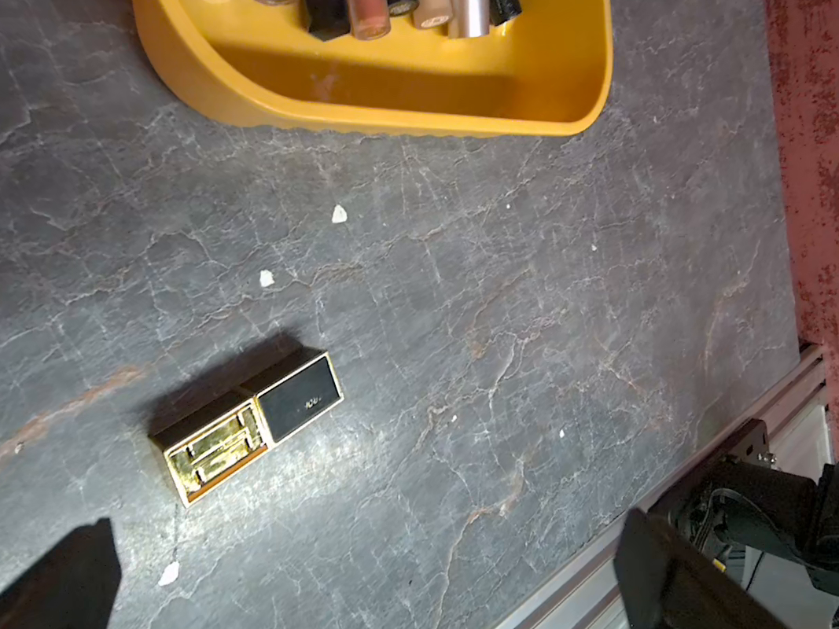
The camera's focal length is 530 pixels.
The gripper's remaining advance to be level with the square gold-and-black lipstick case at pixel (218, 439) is nine centimetres.
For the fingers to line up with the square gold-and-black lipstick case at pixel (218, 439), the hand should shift six centimetres left.
